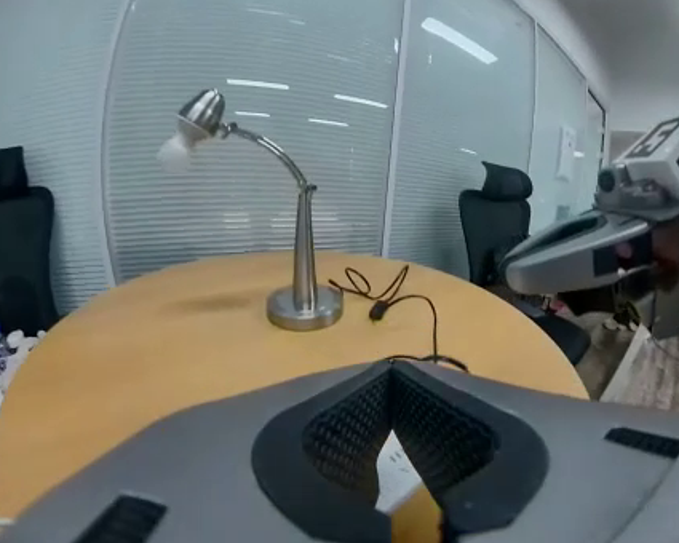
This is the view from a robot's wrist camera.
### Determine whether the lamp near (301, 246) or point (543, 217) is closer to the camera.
lamp near (301, 246)

